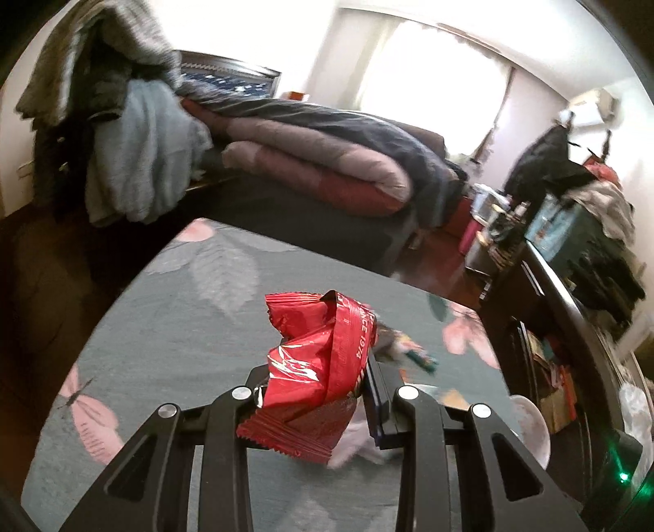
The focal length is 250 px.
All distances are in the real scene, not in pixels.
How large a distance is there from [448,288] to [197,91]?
190.4cm

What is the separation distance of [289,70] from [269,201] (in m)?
2.876

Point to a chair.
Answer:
(123,143)

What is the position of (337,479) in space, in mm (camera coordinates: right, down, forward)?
(11, 171, 167)

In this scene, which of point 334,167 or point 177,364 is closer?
point 177,364

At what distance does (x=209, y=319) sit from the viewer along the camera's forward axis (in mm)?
254

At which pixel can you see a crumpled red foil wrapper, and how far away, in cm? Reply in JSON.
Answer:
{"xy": [319, 352], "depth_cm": 8.5}

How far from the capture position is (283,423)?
2.76 inches

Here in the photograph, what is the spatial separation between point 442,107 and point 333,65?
152.7cm

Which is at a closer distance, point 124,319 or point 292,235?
point 124,319

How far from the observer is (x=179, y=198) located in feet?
1.794

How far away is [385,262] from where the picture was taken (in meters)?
0.638

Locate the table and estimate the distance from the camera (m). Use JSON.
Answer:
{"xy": [172, 327], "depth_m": 0.227}

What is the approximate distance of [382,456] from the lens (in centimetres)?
19.2

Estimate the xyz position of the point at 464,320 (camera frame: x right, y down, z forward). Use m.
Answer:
(0.268, 0.075, 0.422)

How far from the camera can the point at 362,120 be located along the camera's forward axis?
0.543m

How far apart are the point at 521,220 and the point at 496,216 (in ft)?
0.831

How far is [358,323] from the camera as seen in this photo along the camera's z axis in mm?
97

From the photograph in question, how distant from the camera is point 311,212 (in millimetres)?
628

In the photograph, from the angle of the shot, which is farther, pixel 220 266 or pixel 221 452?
pixel 220 266
